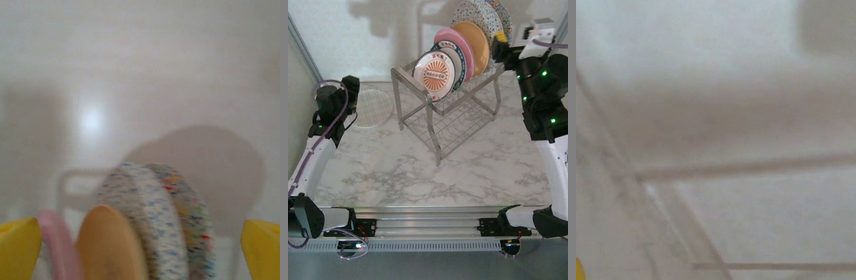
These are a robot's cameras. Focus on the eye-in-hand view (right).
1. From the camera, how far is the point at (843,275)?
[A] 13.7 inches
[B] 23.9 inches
B
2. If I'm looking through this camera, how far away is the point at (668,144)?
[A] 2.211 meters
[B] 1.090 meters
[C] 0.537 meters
C
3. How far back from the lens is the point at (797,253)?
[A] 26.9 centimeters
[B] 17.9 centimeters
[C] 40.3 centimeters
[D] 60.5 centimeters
D
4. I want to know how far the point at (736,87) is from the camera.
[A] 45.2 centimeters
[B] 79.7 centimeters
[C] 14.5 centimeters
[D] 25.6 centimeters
A
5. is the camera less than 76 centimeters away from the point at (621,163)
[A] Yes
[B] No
A
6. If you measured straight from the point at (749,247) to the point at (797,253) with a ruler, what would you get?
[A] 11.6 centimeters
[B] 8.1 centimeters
B
